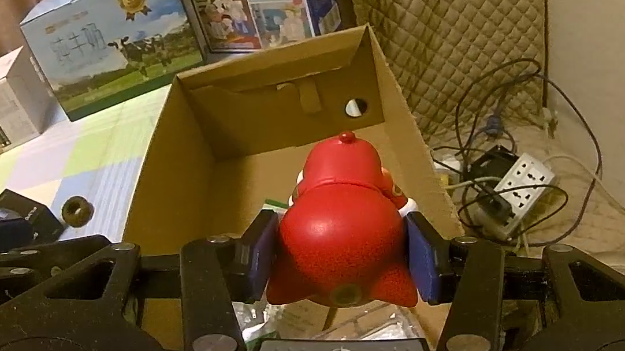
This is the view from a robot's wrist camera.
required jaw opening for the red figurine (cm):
4
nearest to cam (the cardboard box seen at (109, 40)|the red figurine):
red figurine
